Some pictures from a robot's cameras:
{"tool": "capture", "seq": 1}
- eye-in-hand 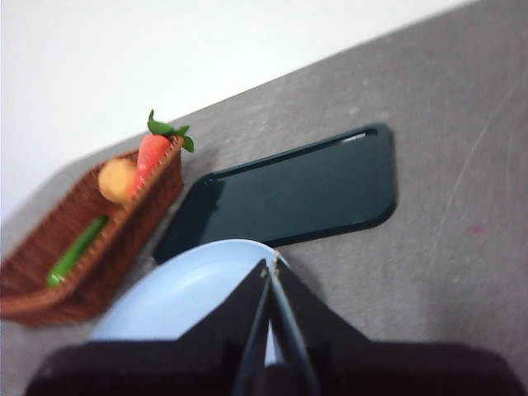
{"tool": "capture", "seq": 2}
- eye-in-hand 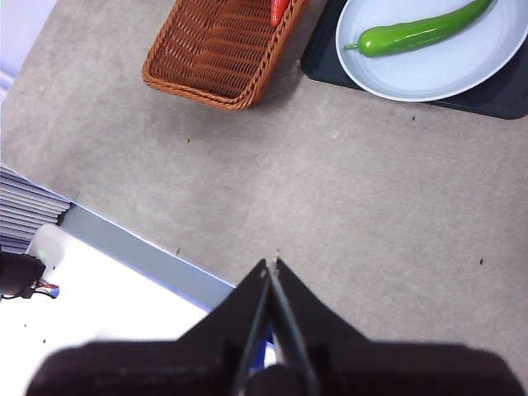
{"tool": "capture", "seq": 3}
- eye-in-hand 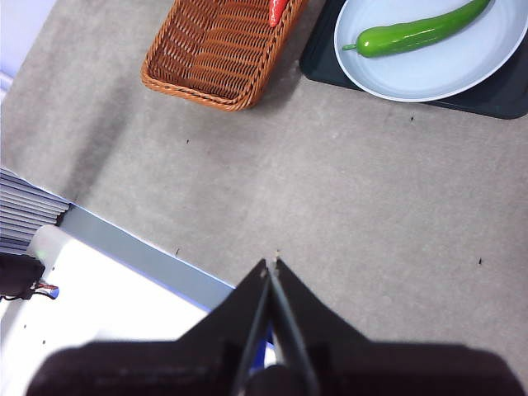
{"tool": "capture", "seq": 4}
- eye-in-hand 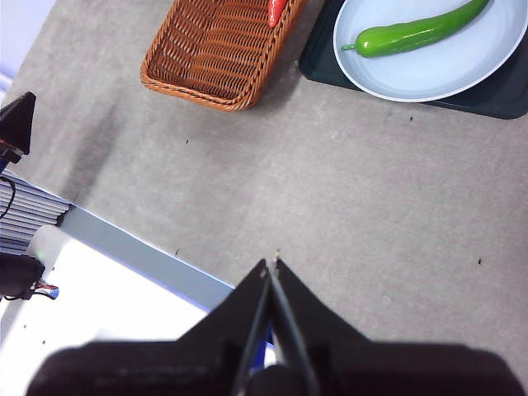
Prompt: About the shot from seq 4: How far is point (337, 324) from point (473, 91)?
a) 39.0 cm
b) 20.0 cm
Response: a

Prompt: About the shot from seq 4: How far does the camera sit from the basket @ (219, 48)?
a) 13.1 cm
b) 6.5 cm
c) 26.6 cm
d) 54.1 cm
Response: d

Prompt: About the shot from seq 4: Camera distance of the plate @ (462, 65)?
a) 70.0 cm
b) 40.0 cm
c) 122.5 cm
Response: b

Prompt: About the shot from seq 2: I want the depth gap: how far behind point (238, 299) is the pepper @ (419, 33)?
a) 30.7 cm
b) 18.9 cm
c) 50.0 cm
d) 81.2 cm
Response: a

